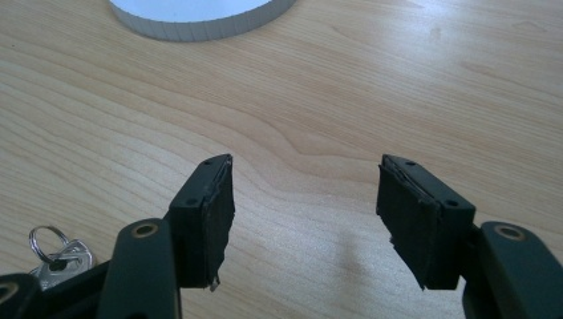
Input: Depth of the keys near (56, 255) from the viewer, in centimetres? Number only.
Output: 12.5
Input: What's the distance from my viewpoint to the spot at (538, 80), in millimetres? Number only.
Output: 182
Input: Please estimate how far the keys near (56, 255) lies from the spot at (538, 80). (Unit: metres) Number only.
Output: 0.283
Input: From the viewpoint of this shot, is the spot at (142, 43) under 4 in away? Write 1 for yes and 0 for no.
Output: 0
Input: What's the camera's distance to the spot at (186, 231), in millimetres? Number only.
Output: 69
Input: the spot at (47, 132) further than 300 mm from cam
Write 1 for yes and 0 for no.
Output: 0
